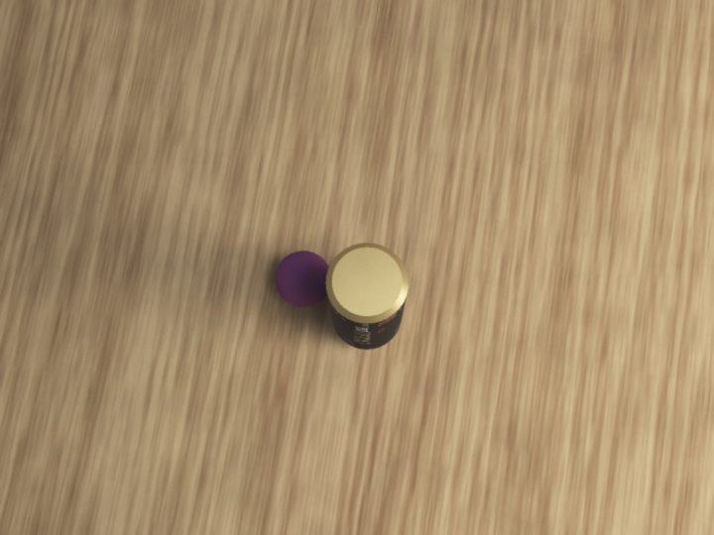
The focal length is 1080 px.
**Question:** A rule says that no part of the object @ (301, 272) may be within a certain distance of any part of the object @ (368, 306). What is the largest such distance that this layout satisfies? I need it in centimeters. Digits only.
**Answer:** 0.5

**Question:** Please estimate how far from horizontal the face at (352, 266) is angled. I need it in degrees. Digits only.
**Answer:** 0

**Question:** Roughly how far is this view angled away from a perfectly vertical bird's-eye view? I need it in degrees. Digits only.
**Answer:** 12

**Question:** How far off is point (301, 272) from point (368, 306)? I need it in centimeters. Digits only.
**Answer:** 11.1

